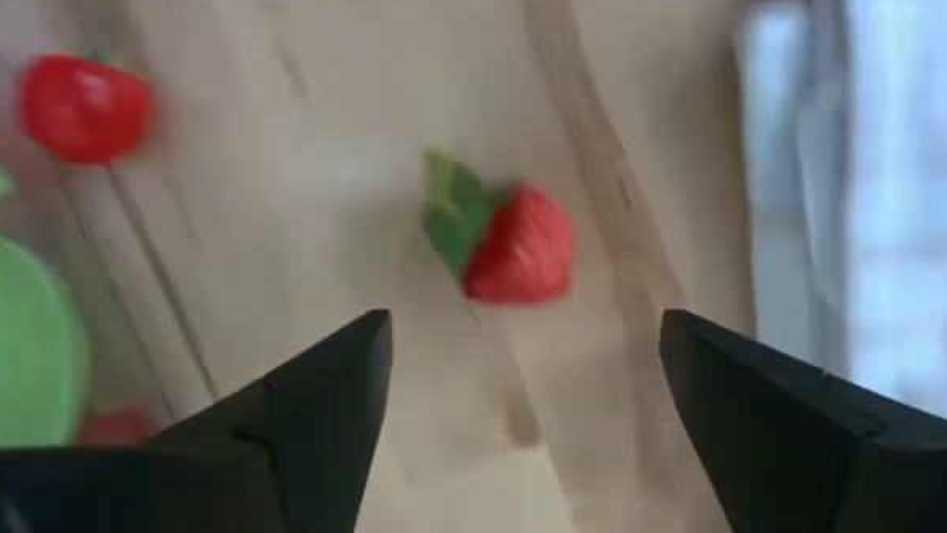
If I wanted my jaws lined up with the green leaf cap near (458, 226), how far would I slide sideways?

1.9 cm left

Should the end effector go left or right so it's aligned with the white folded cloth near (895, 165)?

right

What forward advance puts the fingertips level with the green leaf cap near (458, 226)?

roughly 3.4 cm

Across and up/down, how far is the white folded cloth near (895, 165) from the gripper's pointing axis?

8.6 cm right / 3.0 cm up

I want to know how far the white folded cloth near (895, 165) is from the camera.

roughly 12.3 cm

